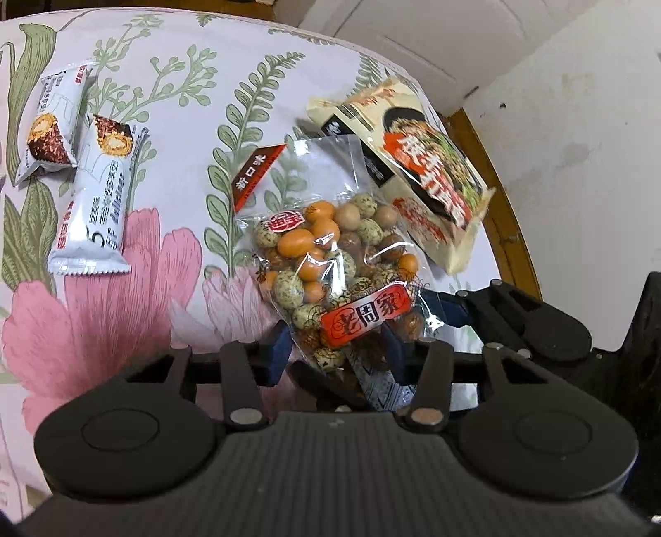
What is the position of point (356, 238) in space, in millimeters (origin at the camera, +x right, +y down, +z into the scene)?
(13, -10, 176)

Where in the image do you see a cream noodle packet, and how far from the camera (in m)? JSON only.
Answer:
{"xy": [425, 165], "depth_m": 0.231}

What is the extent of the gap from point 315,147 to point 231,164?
6.9 centimetres

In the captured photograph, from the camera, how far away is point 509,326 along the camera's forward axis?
0.144 metres

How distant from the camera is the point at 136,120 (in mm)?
167

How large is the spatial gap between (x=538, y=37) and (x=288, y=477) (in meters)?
1.744

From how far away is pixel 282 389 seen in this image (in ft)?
0.516

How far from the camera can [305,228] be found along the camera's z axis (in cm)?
16.7

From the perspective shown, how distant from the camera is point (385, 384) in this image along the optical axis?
0.525 feet

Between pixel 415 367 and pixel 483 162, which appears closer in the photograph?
pixel 415 367

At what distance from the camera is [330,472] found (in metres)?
0.046

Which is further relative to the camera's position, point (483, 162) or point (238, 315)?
point (483, 162)

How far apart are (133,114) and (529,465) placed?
0.260 meters

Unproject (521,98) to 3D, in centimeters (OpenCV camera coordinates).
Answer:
(92.0, -77.8, 116.6)

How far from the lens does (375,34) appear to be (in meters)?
0.998

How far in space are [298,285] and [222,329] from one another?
4.9cm

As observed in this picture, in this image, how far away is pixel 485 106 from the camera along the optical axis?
1.353 meters

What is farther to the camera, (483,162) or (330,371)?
(483,162)
